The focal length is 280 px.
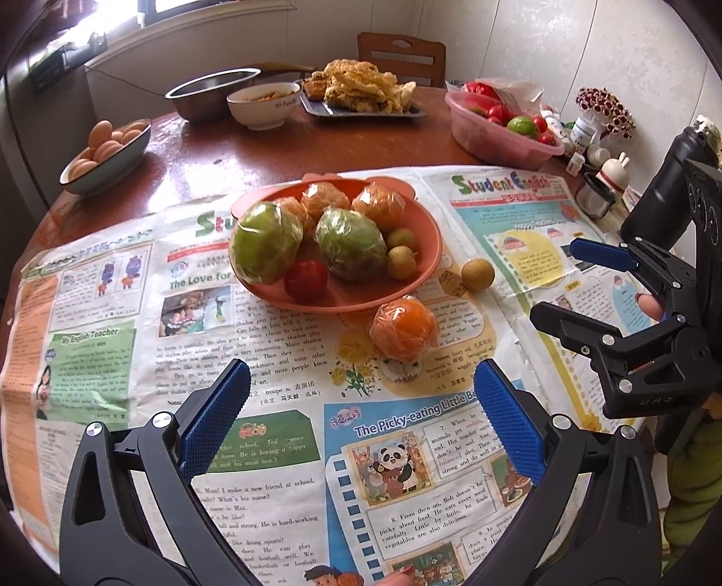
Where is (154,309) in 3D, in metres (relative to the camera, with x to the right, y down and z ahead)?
(-0.160, 0.016, 0.172)

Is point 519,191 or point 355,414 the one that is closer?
point 355,414

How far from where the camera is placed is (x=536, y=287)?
222mm

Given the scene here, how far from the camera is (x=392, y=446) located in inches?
5.58

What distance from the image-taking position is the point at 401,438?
0.476ft

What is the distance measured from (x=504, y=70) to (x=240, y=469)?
122.6 cm

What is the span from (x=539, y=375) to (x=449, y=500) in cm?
11.4

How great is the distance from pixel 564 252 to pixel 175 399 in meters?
0.392

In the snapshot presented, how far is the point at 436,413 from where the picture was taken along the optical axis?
0.156 m

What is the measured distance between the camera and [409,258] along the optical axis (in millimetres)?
191

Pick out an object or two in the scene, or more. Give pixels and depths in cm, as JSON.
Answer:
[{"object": "orange plate", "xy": [424, 257], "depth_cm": 20.7}, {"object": "wrapped orange", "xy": [404, 330], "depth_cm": 14.8}, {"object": "small brown fruit", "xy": [477, 274], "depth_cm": 19.8}, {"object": "steel bowl", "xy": [212, 93], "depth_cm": 32.3}]

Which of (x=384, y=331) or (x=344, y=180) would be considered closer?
(x=384, y=331)

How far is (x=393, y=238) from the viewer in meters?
0.208

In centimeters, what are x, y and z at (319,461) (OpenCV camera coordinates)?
(-2.3, 9.7, 13.3)

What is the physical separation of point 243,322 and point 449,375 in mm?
142

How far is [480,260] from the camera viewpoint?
7.97 inches

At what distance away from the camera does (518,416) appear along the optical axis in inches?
2.85

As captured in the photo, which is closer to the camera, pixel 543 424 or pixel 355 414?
pixel 543 424
